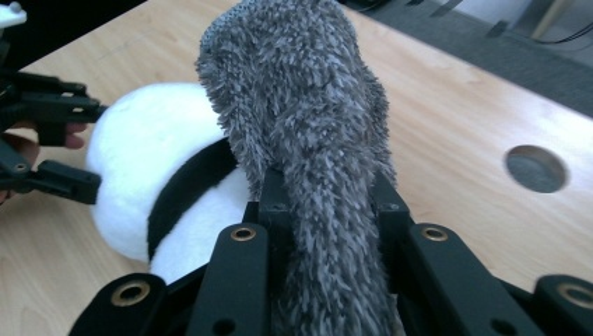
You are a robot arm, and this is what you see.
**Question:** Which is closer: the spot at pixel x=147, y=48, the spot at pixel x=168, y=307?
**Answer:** the spot at pixel x=168, y=307

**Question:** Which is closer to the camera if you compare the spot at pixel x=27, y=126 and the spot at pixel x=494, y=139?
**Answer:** the spot at pixel x=27, y=126

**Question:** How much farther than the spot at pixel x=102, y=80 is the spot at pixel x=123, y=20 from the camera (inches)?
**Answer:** approx. 2.6 in

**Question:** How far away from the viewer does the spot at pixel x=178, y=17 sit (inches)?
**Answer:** approx. 17.3 in

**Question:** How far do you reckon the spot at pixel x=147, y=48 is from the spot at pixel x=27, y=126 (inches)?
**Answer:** approx. 8.4 in

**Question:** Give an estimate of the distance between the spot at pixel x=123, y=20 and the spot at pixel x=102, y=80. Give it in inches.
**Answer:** approx. 5.0 in

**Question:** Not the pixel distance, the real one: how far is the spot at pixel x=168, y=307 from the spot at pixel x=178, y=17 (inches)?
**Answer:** approx. 18.7 in

